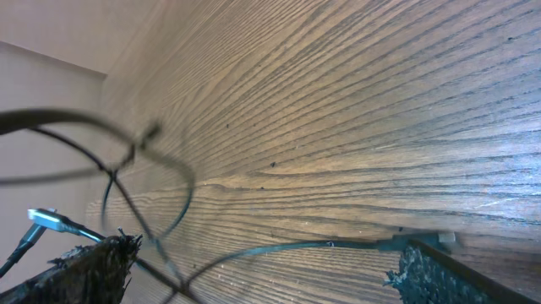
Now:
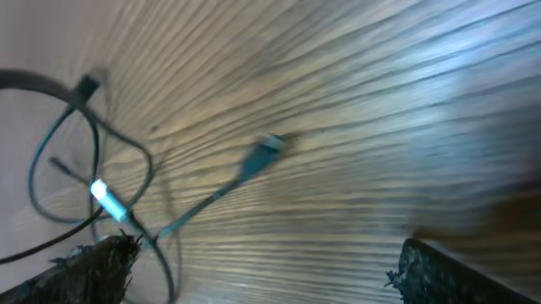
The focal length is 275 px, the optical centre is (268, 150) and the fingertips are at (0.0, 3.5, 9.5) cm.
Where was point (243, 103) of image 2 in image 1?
[388, 167]
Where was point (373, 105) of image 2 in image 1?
out of view
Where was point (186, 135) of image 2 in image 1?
[310, 180]
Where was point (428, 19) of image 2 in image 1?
out of view
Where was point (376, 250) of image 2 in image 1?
out of view
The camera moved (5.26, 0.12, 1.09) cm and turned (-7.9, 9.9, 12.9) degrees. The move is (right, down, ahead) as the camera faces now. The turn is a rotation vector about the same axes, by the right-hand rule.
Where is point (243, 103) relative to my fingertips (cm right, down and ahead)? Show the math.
In image 1: (388, 167)
Lens distortion: small
Without the rotation = (388, 167) rotated by (7.9, -9.9, -12.9) degrees = (332, 109)
Parallax in x = 332 - 243 = 89 px
Pixels from centre = 332 - 268 = 64 px
Depth = (focal length * move right - pixels from centre * move ahead) / parallax = (275 * 5.26 - 64 * 1.09) / 89 = (1446.5 - 69.76) / 89 = 1376.74 / 89 = 15.5 cm
Right of the camera = (x - centre x) * depth / focal length = (243 - 268) * 15.5 / 275 = -1.4 cm
Down from the camera = (y - centre y) * depth / focal length = (103 - 150) * 15.5 / 275 = -2.6 cm
Offset = (right, down, depth) - fingertips = (-1.4, -2.6, 15.5) - (0.0, 3.5, 9.5) = (-1.4, -6.1, 6.0) cm
Between the fingers? no
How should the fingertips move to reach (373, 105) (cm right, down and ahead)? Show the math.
In image 1: out of view, so can't triangulate
Estimated depth ~ 10.9 cm
Right of the camera = (x - centre x) * depth / focal length = (373 - 268) * 10.9 / 275 = 4.2 cm
Down from the camera = (y - centre y) * depth / focal length = (105 - 150) * 10.9 / 275 = -1.8 cm
Offset = (right, down, depth) - fingertips = (4.2, -1.8, 10.9) - (0.0, 3.5, 9.5) = (4.2, -5.3, 1.4) cm
Between the fingers? no
